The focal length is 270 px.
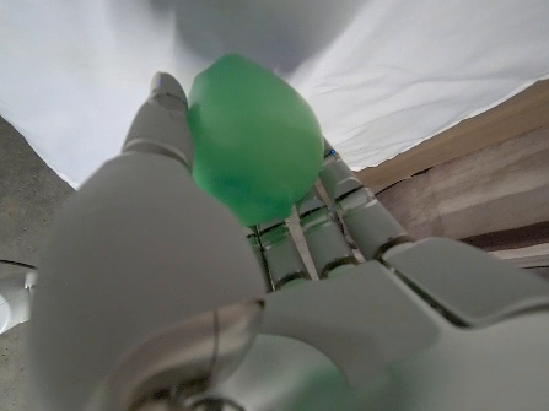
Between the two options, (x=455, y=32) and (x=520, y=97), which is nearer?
(x=455, y=32)

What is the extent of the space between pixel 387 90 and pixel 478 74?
86 mm

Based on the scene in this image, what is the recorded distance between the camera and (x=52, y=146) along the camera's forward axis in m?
0.235

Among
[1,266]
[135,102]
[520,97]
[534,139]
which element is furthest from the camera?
[1,266]

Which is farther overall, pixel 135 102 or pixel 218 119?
pixel 135 102

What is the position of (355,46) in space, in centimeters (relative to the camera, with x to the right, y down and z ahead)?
(5.4, -10.1, 20.0)

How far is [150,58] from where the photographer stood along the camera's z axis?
0.540 feet

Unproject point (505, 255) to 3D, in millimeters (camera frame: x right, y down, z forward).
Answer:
(442, 92, 574)

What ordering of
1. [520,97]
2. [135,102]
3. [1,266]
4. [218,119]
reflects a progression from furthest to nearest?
[1,266] > [520,97] > [135,102] > [218,119]

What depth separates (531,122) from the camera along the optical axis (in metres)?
0.480

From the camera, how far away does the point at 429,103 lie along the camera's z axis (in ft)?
1.055

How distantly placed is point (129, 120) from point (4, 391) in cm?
79.8

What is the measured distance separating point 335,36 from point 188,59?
0.096 metres

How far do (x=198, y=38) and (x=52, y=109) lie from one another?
0.124m

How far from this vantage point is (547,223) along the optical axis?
520 mm

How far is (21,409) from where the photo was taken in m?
0.587

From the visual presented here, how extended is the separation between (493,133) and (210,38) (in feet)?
1.718

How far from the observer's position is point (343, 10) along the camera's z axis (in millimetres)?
168

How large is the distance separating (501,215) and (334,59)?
551 millimetres

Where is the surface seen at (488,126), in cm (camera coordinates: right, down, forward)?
(32.3, -10.9, 46.0)

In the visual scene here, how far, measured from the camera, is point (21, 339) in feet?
1.985

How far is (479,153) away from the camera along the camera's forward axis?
610mm
